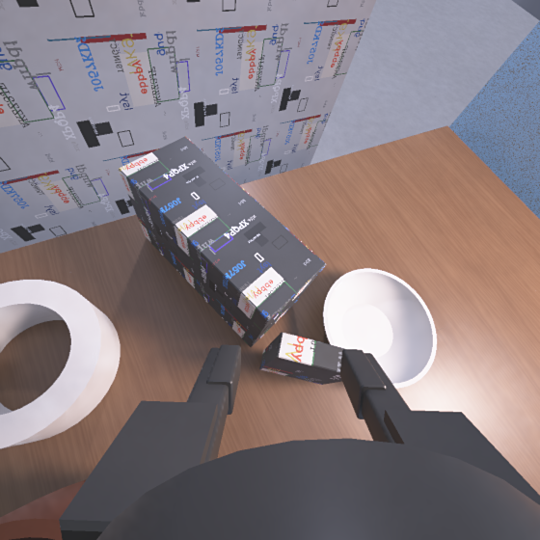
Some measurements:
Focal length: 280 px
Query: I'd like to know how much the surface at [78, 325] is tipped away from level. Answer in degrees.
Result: 0°
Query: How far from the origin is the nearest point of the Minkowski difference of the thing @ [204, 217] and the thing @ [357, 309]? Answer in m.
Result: 0.025 m
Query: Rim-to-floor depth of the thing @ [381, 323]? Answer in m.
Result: 0.028 m
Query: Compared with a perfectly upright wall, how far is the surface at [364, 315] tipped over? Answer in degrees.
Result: 90°
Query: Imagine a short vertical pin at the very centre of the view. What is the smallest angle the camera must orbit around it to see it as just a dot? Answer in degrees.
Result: 27°
